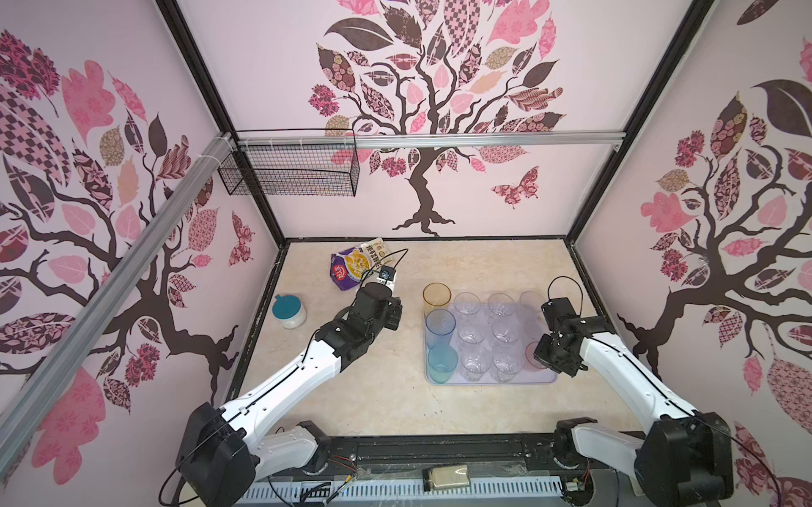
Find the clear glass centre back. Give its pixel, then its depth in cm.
(507, 364), 89.3 cm
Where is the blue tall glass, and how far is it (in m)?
(438, 330), 0.818 m
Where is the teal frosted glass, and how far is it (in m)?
(441, 359), 0.888 m
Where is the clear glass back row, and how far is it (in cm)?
(506, 331), 90.2 cm
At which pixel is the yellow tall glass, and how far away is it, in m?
(438, 296), 0.905 m
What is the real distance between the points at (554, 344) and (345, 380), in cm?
57.4
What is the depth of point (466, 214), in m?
1.210
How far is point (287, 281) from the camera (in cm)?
111.5
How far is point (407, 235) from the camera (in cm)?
125.1
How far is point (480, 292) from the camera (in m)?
1.078
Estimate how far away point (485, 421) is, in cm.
81.4
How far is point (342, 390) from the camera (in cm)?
86.7
